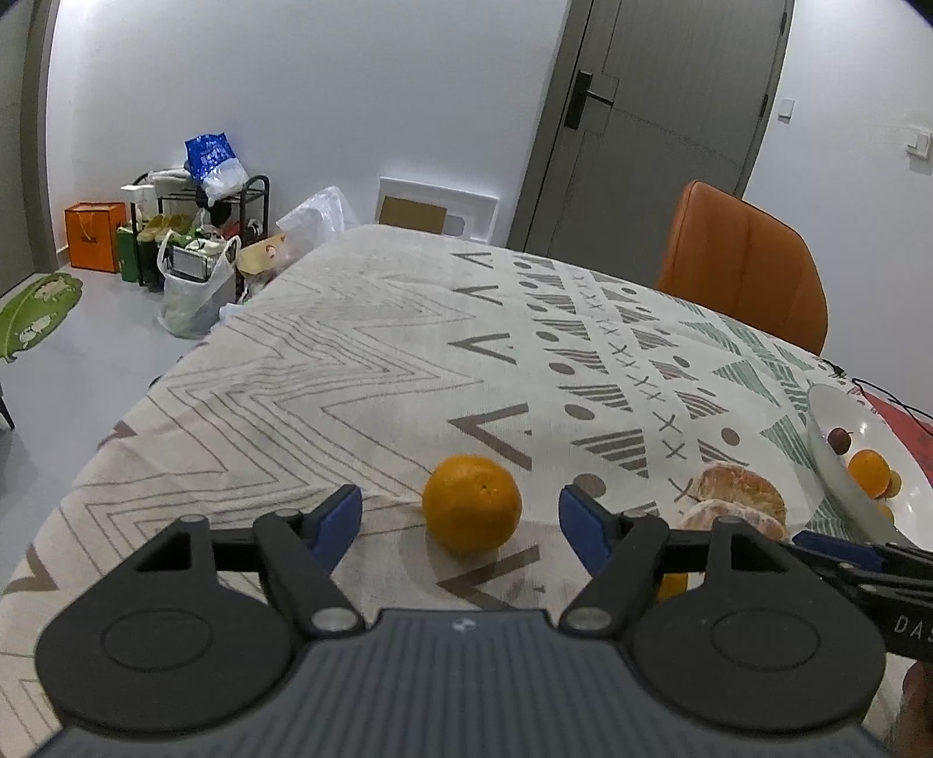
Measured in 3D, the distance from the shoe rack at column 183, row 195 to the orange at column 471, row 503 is one hundred eighty-seven centimetres.
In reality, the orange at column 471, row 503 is four centimetres wide.
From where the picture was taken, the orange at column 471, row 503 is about fifteen centimetres away.
